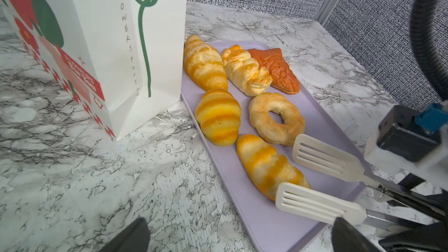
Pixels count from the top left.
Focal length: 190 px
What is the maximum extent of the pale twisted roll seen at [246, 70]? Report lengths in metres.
0.11 metres

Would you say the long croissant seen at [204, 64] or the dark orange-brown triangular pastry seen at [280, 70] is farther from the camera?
The dark orange-brown triangular pastry

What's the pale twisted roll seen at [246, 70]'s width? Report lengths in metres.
0.06 metres

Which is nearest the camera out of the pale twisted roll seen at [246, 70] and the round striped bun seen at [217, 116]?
The round striped bun

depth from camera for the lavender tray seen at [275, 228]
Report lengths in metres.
0.24 metres

